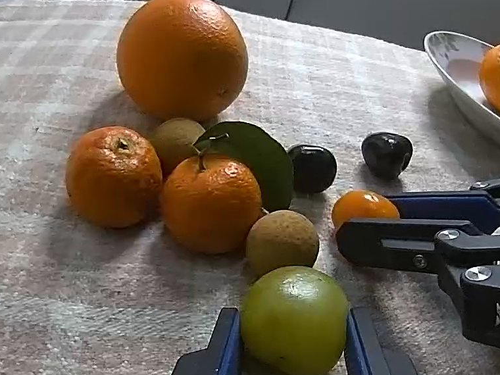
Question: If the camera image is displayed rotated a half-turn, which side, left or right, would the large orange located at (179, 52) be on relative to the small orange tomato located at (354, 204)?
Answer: Right.

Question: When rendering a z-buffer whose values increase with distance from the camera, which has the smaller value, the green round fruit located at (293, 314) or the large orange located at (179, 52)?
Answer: The green round fruit.

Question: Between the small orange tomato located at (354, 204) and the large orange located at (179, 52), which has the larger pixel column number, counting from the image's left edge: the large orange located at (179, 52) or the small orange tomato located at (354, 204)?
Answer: The small orange tomato.

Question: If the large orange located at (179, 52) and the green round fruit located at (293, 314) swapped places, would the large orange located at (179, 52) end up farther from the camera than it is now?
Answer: No.

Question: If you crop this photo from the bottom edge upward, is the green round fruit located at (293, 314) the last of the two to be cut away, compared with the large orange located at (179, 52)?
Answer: No.

